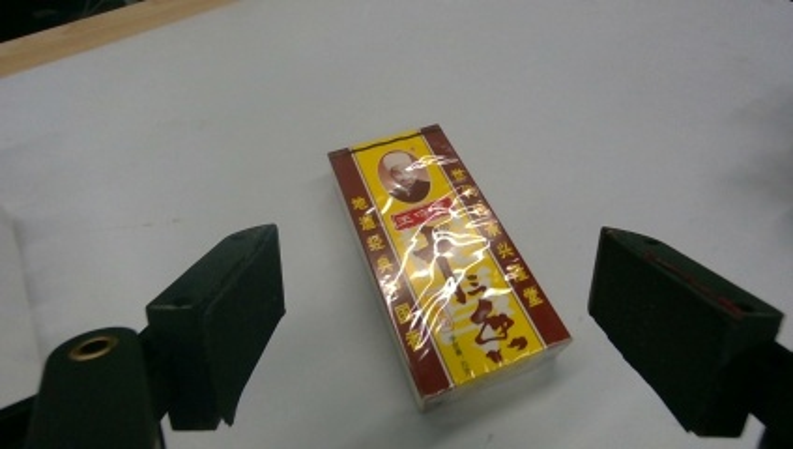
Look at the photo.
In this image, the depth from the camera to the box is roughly 14.5 cm.
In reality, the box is 5.7 cm wide.
